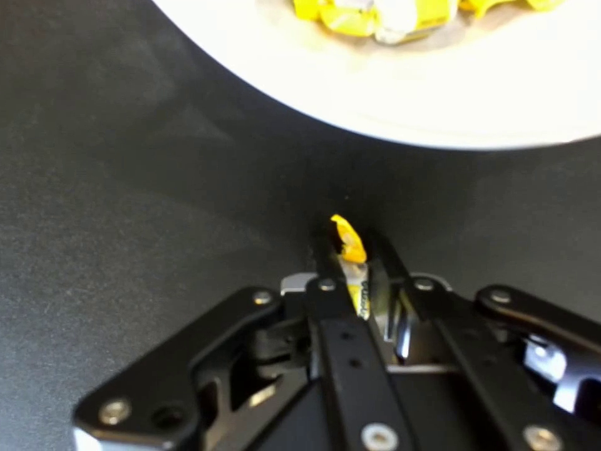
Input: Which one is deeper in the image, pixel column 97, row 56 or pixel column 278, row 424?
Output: pixel column 97, row 56
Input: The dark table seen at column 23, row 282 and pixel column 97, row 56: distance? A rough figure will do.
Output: 4 inches
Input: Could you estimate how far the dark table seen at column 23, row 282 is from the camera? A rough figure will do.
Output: 7 inches
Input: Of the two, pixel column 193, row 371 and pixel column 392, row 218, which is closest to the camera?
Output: pixel column 193, row 371
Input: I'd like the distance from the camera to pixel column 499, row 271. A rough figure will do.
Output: 7 inches
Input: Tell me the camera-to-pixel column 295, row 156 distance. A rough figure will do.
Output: 7 inches
